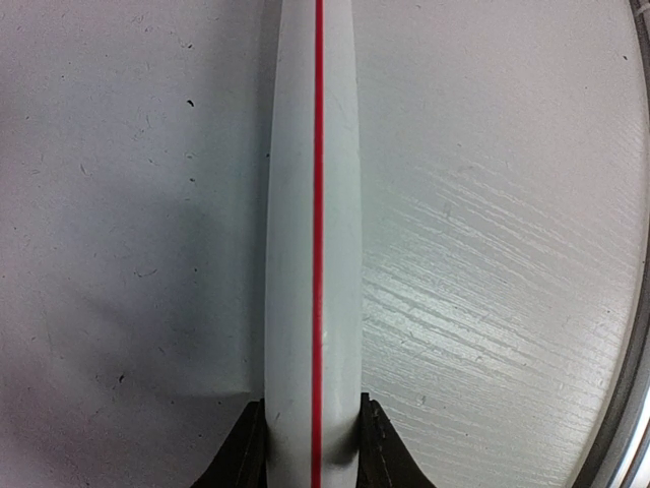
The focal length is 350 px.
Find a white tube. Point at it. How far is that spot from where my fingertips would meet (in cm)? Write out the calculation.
Where the fingertips would meet: pixel (317, 412), depth ≈ 9.4 cm
White tube: pixel (297, 380), depth ≈ 7.4 cm
Ahead = object depth - fingertip depth = 7.4 - 9.4 = -2.0 cm
Right of the fingertips ≈ -0.5 cm
Down from the fingertips ≈ -1.9 cm
Straight-line distance = √(ahead² + right² + down²) = √((-2.0)² + (-0.5)² + (-1.9)²) = 2.8 cm
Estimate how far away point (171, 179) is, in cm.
10.6
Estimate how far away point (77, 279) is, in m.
0.099
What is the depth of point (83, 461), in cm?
8.8
